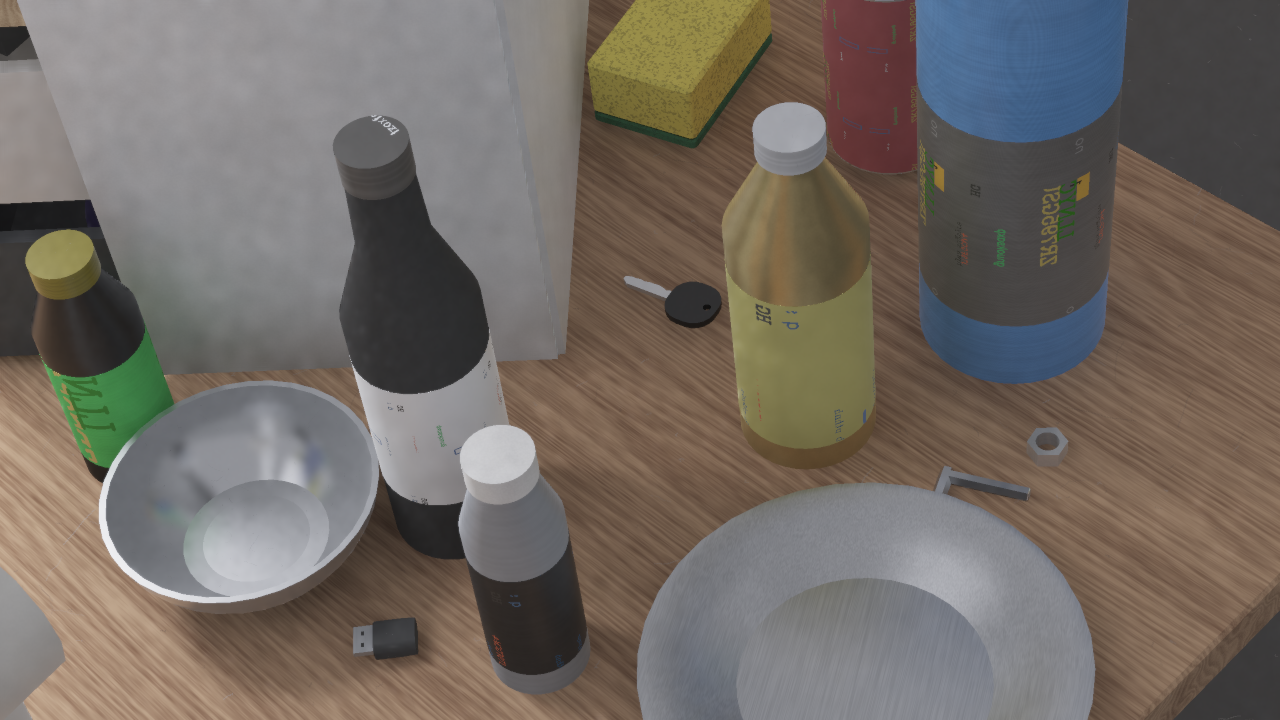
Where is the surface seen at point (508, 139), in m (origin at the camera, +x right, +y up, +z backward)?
(-0.058, 0.097, -1.063)

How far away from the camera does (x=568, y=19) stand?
48.90 inches

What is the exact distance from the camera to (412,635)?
1.058 meters

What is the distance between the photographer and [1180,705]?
1035 millimetres

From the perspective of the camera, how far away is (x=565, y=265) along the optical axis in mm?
1187

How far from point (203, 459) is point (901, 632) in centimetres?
33.5

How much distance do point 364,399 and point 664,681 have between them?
17.5cm

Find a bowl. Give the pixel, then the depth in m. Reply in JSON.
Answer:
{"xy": [240, 496], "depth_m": 1.127}

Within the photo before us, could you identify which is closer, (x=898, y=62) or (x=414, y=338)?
(x=414, y=338)

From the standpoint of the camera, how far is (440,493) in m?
1.060

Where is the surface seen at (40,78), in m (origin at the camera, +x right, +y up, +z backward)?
(-0.262, 0.123, -1.059)

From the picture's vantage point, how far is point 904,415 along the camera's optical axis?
112.7cm

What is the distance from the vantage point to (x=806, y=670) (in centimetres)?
103.4

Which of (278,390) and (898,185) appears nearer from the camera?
(278,390)

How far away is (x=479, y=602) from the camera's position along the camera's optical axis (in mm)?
1010

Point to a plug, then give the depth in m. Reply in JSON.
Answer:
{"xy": [386, 639], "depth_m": 1.058}

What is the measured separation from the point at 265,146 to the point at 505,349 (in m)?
0.165

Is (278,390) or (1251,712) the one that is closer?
(278,390)

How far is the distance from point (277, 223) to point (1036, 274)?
0.343 m
